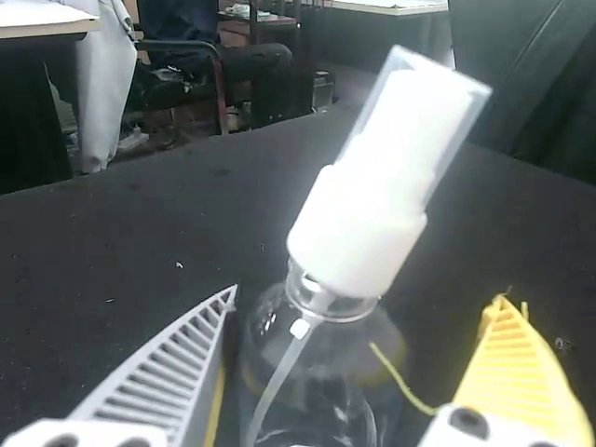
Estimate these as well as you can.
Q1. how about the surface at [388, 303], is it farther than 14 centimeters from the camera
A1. Yes

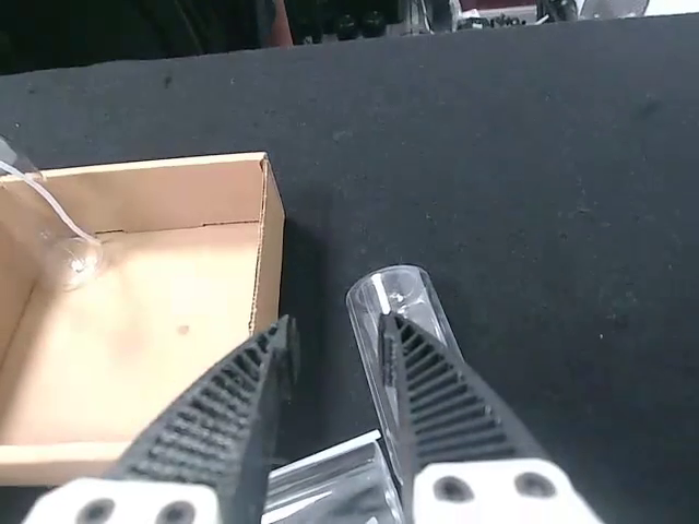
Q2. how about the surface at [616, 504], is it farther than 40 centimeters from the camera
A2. No

